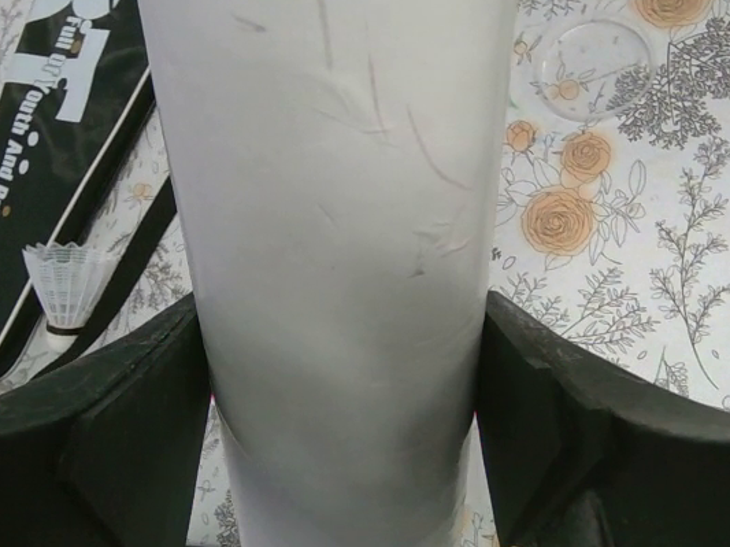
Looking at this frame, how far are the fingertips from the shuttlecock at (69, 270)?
34.8 cm
